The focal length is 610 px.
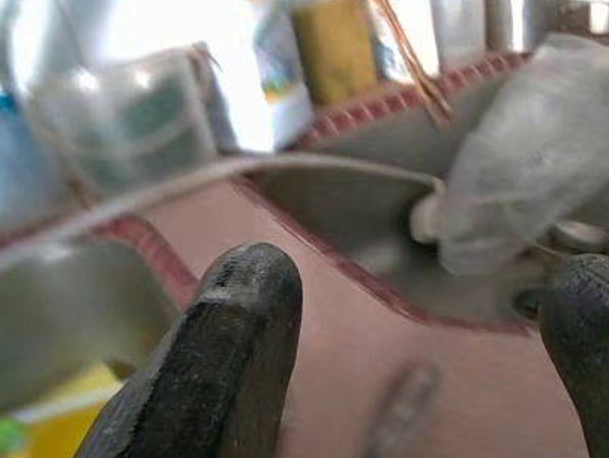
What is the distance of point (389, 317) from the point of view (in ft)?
0.95

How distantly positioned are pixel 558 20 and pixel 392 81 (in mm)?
207

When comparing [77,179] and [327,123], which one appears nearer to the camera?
[77,179]

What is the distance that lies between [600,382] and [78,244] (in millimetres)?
427

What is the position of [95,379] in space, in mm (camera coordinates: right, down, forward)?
(-161, 117, 494)

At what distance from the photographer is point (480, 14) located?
611mm

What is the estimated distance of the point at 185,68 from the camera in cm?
45.5

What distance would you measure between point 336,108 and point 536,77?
192 mm

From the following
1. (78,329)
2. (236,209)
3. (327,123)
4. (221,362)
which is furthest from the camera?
(327,123)

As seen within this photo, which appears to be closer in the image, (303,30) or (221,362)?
(221,362)

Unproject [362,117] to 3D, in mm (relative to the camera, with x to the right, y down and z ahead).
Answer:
(54, -104, 562)

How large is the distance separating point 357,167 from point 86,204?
8.78 inches

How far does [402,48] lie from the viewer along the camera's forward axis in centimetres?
58.1

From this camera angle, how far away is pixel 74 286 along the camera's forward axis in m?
0.47

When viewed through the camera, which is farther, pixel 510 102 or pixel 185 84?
pixel 510 102

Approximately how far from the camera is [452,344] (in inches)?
10.33

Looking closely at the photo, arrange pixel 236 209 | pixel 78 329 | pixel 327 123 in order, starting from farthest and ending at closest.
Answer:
pixel 327 123 > pixel 78 329 > pixel 236 209

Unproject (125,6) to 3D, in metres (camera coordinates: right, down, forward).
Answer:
(-0.145, -0.182, 0.517)

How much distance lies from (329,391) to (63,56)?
0.38 m

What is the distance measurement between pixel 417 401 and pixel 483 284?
1.097 ft

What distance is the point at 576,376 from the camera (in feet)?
0.30

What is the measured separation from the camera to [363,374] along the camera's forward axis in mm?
260

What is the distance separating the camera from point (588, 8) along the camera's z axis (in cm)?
61.7
